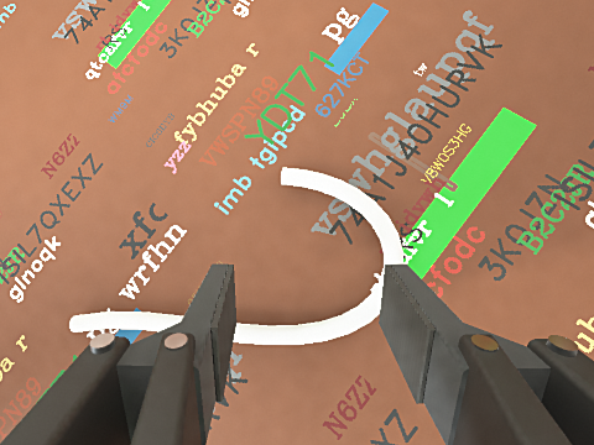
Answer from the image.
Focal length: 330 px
camera-to-point [100, 122] distance:
0.15m
point [20, 158] depth value:
0.15m
point [389, 62] range from camera:
0.14m
3D dist point [100, 122] to point [389, 62]:
0.13m
spatial distance point [495, 29] to point [137, 328]:
0.19m
point [495, 29] camera distance:
0.14m
depth reading for point [327, 203]:
0.14m
